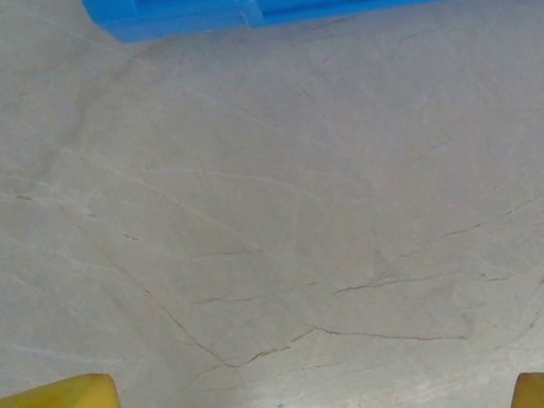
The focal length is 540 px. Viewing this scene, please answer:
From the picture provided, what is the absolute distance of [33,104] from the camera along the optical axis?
19.1 centimetres

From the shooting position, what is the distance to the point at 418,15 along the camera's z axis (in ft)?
0.628

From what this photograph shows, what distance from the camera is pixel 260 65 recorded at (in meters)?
0.192

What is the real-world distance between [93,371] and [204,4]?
5.47 inches

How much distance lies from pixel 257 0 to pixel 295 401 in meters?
0.146

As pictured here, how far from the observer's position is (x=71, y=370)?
0.201 metres

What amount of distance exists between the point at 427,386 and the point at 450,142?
96 millimetres

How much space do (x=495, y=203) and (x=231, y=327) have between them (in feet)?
0.364

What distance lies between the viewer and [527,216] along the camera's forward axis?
7.91 inches

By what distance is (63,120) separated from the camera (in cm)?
19.1

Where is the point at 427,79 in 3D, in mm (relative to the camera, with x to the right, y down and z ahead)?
(58, -46, 194)

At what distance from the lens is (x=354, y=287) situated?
0.202 meters

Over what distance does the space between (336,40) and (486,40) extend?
0.185 ft

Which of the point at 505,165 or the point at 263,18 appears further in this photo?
the point at 505,165

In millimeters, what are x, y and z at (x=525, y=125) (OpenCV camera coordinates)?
(97, -30, 197)

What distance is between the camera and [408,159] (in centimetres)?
19.7

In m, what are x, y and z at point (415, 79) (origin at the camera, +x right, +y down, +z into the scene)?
(0.053, -0.046, 0.194)

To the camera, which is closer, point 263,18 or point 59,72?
point 263,18

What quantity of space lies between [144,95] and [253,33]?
0.044 m

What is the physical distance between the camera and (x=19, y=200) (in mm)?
194

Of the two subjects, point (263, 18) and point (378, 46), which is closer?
point (263, 18)
